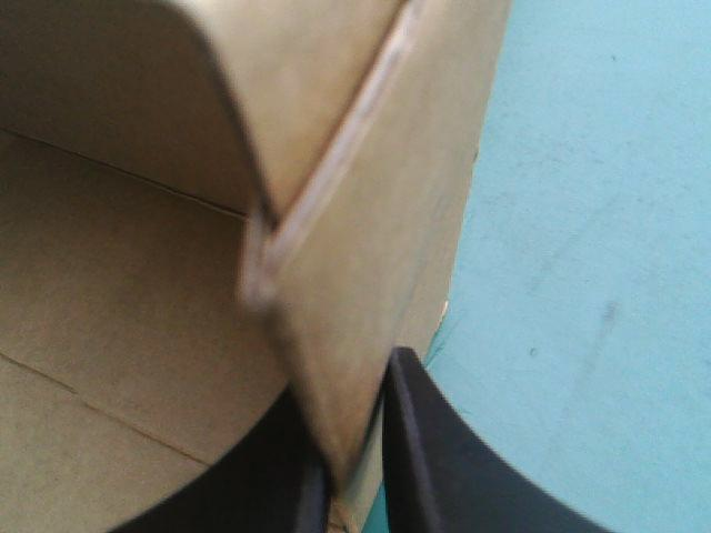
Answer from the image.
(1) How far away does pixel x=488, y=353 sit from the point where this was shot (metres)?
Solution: 0.225 m
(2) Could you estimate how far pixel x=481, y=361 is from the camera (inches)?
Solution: 8.8 in
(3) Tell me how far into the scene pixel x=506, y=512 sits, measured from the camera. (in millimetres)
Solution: 63 mm
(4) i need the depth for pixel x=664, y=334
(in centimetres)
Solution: 22.5 cm
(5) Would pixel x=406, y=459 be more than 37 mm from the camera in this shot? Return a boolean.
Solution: true
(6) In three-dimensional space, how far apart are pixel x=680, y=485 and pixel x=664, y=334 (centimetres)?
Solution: 5.7 cm
